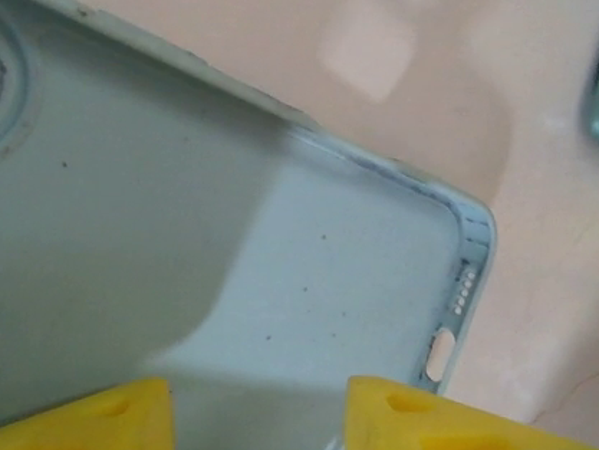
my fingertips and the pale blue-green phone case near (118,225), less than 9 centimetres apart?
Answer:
Yep
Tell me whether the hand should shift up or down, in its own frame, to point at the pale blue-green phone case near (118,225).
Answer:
Up
